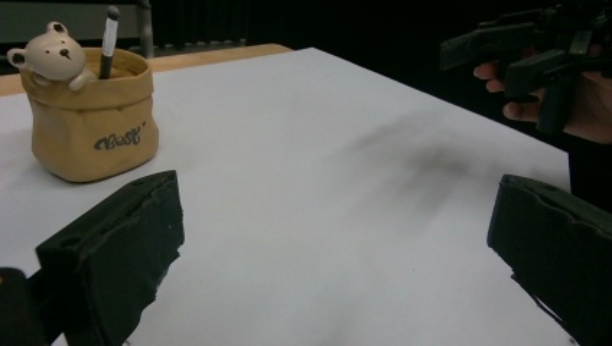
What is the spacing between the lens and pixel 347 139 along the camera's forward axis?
371 mm

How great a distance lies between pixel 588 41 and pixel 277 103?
307mm

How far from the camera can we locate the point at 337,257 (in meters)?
0.22

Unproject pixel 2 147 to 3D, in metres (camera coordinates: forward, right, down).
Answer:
(0.243, -0.237, -0.020)

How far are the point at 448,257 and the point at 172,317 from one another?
0.661 ft

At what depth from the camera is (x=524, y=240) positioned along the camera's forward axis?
0.232 ft

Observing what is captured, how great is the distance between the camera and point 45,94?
19.3 cm

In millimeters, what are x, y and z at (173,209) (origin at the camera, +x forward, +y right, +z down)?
(86, -36, 10)

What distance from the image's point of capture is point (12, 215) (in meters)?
0.20

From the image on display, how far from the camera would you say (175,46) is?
213.8 centimetres

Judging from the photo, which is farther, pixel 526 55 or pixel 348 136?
pixel 348 136

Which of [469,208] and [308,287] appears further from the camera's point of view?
[469,208]

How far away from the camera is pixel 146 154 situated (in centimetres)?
25.6

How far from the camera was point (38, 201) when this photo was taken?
209 millimetres

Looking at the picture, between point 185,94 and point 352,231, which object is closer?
point 352,231

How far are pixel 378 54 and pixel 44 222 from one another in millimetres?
812

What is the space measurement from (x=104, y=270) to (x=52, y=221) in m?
0.18

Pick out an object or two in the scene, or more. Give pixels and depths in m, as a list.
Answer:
- pen (108,39): 0.185 m
- cup (93,123): 0.210 m
